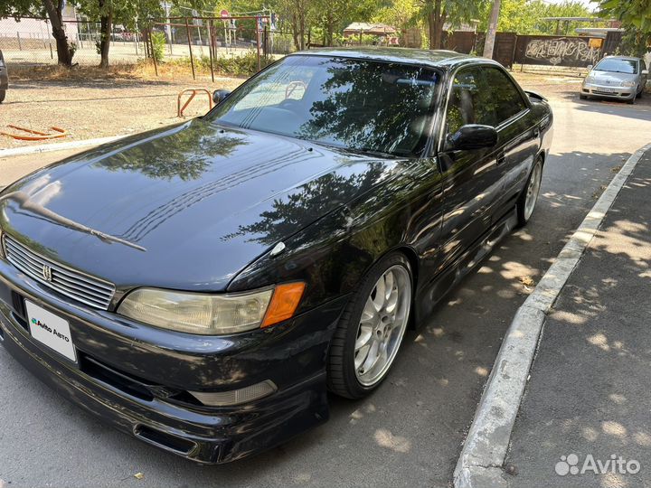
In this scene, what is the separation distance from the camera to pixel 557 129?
39.9 feet

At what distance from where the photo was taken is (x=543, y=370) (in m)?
3.07

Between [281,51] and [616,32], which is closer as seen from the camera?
[616,32]

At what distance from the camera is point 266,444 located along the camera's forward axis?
7.20ft

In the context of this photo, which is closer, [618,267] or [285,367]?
[285,367]

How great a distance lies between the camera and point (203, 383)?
200 centimetres

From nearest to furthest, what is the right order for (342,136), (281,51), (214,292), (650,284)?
(214,292)
(342,136)
(650,284)
(281,51)

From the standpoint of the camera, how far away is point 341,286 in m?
2.36

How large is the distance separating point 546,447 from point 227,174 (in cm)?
203

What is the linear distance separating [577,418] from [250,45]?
28.4m

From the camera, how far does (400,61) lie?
3693mm

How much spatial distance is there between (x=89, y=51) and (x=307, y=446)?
29215 millimetres

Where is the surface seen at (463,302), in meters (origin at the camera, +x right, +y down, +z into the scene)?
(1.04, 0.44, 4.03)

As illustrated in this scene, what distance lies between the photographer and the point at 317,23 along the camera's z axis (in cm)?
2620

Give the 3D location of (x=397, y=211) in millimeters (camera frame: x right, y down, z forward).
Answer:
(366, -163, 2711)

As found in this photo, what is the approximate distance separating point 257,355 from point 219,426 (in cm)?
31

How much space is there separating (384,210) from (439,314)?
1.46m

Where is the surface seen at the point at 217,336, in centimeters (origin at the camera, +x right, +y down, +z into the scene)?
(-41, 35, 202)

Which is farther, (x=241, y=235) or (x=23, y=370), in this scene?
(x=23, y=370)

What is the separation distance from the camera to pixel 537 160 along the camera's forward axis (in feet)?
17.9

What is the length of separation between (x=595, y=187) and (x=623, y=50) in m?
25.2

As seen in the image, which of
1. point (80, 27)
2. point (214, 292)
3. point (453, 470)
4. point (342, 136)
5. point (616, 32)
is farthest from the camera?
point (616, 32)

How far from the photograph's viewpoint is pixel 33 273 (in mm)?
2342
